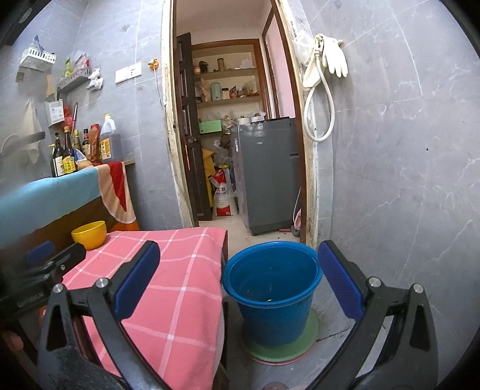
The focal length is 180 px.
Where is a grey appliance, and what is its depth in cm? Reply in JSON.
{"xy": [264, 148], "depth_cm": 123.5}
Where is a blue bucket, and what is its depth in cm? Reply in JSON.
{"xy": [272, 279], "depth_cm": 57.5}
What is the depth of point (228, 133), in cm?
191.5
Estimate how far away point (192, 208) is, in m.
1.011
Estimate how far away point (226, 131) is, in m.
1.919
